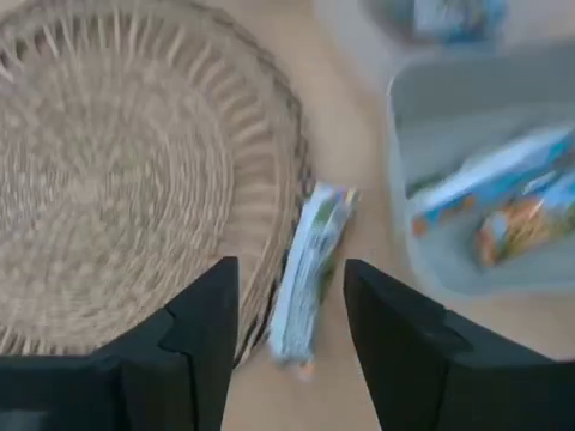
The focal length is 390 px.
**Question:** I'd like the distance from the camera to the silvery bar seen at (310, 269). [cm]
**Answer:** 25.9 centimetres

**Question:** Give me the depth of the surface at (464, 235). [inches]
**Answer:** 11.0 inches

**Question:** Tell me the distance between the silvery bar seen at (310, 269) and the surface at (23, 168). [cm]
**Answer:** 26.4 centimetres

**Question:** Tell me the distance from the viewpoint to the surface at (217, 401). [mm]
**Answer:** 78 millimetres

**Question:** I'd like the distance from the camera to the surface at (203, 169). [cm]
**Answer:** 30.6 centimetres

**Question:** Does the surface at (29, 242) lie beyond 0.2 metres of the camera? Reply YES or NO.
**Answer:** YES

